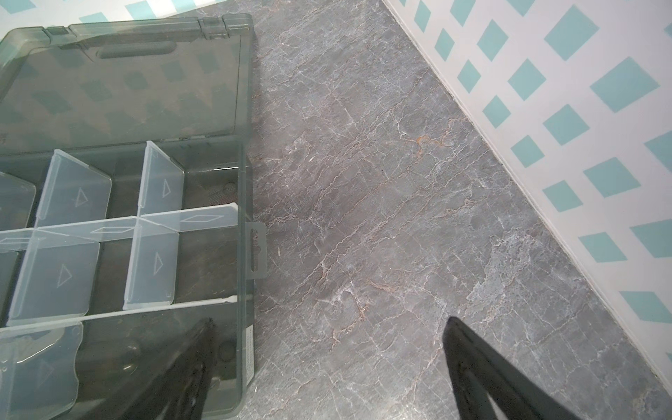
- I need to know which is nearer the camera, the spot at (170,249) or the spot at (591,258).
- the spot at (170,249)
- I need to know which is nearer the camera, the spot at (243,284) or the spot at (583,252).
- the spot at (243,284)
- I need to know which is nearer the camera, the spot at (540,209) or the spot at (590,265).
- the spot at (590,265)
- camera to the spot at (520,90) distance pls
- approx. 0.267 m
- Quick check: how far is the spot at (590,265) from the spot at (520,90)?
- approx. 0.196 m
- Compute the norm of the vector from the spot at (243,284) to the spot at (583,252).
- approx. 0.358 m
